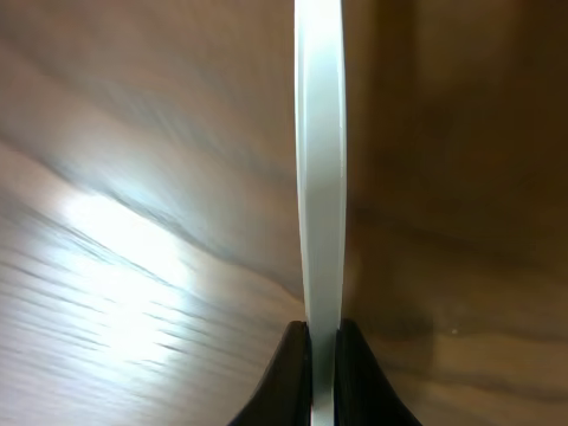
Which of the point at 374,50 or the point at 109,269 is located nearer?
the point at 374,50

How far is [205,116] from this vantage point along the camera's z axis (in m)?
0.117

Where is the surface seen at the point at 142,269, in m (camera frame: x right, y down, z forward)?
(-0.047, 0.019, 0.133)

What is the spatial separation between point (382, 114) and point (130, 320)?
0.362 feet

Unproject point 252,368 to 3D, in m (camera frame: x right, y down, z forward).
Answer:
(-0.011, 0.058, 0.144)

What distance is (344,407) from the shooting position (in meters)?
0.060

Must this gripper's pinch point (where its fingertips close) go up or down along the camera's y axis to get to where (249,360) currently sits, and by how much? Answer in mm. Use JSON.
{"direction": "down", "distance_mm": 20}

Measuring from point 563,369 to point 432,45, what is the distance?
0.132 metres

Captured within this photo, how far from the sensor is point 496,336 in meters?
0.136

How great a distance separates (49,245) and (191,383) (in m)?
0.070

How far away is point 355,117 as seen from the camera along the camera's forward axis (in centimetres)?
11.5

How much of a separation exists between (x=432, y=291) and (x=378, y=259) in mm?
24

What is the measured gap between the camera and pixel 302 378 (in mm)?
69

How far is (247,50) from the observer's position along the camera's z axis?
0.363ft

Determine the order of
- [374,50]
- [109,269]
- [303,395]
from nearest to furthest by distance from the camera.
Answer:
[303,395] < [374,50] < [109,269]

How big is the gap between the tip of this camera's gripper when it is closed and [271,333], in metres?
0.047

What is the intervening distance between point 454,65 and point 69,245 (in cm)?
13.4

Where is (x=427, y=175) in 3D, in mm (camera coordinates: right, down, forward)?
(46, -12, 119)

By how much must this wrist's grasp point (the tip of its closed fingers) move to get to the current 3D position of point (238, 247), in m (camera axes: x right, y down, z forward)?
(-0.023, -0.023, 0.035)

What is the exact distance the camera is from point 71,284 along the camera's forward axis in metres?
0.136

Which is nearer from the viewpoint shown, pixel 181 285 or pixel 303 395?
pixel 303 395

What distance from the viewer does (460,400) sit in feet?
0.476

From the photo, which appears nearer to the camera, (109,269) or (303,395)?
(303,395)

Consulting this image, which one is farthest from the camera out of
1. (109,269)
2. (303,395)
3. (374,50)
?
(109,269)

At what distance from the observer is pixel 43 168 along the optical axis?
124 millimetres

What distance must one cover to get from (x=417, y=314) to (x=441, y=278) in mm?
16

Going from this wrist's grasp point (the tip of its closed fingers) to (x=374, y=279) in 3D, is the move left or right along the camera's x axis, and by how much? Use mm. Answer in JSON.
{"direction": "right", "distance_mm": 24}
